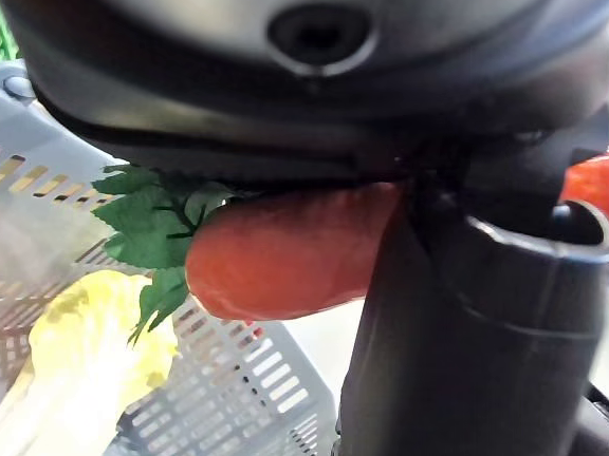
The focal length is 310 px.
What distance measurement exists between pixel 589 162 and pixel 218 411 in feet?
1.171

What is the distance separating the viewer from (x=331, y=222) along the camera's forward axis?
76 mm

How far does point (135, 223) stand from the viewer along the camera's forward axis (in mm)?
99

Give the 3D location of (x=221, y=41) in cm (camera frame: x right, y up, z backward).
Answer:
(-1.1, 2.5, -4.5)

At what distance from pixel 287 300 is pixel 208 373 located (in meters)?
0.288

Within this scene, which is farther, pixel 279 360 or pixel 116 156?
pixel 279 360

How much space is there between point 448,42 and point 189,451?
1.330 ft

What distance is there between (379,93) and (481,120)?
17 mm

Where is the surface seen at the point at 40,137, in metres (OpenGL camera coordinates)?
(-0.123, 0.042, -0.153)

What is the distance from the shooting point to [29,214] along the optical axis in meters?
0.189

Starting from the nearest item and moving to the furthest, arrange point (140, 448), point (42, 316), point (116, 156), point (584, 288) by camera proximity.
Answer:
point (584, 288) < point (116, 156) < point (42, 316) < point (140, 448)

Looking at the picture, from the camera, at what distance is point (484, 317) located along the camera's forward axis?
0.138 ft

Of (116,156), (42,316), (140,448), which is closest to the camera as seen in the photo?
(116,156)

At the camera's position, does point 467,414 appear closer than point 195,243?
Yes

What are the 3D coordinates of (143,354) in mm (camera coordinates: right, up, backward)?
(-138, -108, -267)

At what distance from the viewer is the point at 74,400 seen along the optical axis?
0.709ft

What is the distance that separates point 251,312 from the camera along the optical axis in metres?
0.085

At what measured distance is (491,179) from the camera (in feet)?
0.167

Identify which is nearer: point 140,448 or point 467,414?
point 467,414

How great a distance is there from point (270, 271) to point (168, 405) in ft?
1.084

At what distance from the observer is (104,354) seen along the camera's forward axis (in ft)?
0.779

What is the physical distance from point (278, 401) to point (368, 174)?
12.22 inches

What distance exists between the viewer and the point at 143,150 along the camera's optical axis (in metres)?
0.061
